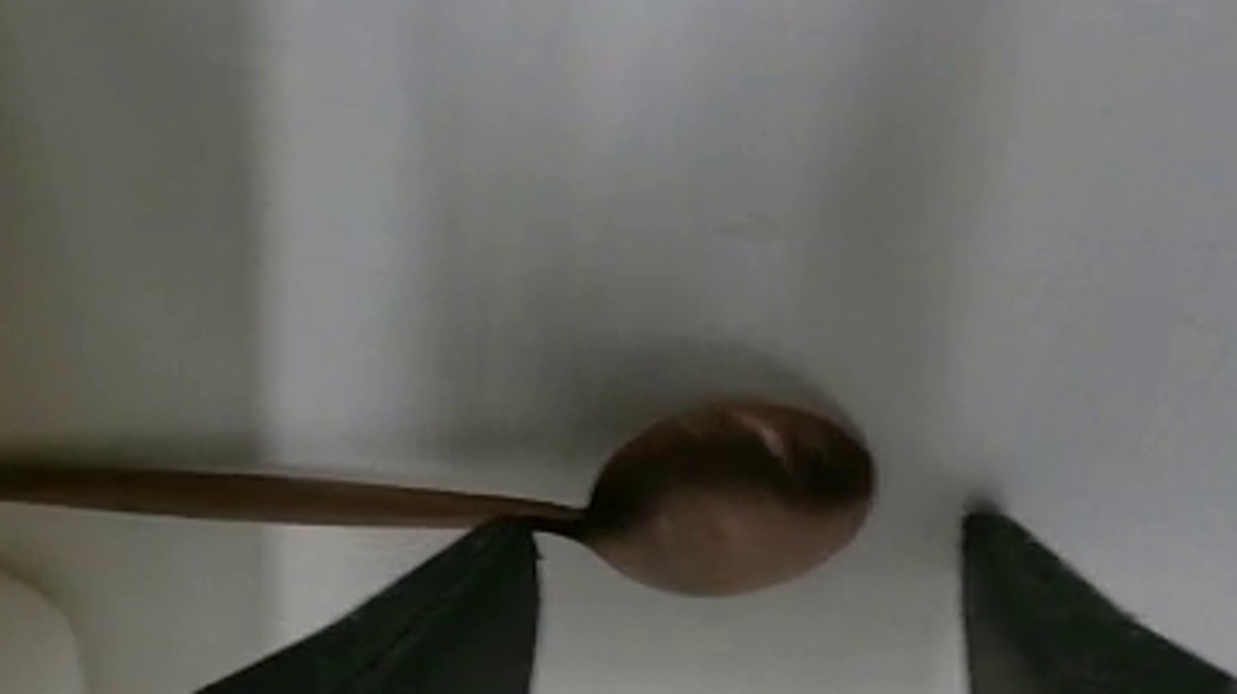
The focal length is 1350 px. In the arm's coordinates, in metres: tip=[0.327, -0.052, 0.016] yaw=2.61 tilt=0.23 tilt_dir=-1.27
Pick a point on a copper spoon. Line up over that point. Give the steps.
Copper spoon: at (733, 496)
Where the gripper would land: (740, 543)
Error right in the image ≈ 0.001 m
Error up in the image ≈ 0.012 m
Image right, in the arm's axes = (cos(yaw), sin(yaw)) = (cos(2.61), sin(2.61)) = (-0.862, 0.507)
Image up, in the arm's axes = (-sin(yaw), cos(yaw)) = (-0.507, -0.862)
Move = error right × image right + error up × image up = 0.001 × (-0.862, 0.507) + 0.012 × (-0.507, -0.862) = (-0.007, -0.010) m
Goal = tip + move = (0.327, -0.052) + (-0.007, -0.010) = (0.320, -0.062) m
Length of the move = √((-0.007)² + (-0.010)²) = 0.012 m
Lined up before the move (within 0.02 m)? 0.012 < 0.02, so yes
